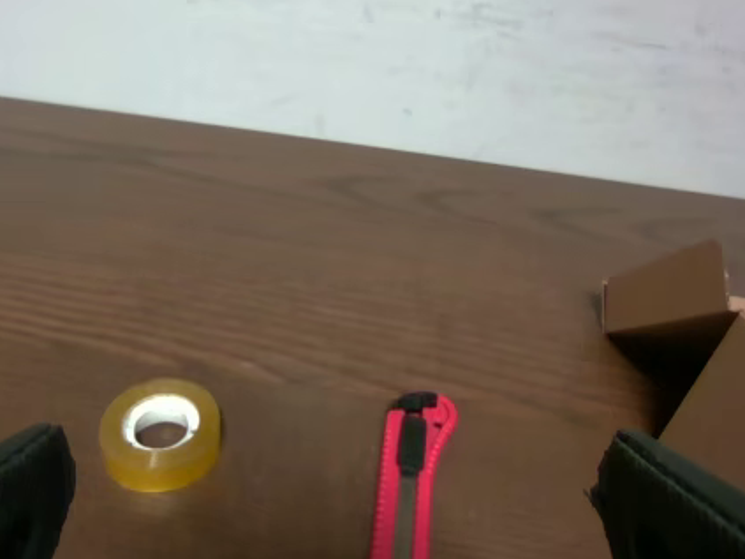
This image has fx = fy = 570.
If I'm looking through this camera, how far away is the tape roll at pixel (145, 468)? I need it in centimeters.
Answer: roughly 25.8 centimeters
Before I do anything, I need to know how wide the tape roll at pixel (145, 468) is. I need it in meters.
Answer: roughly 0.056 meters
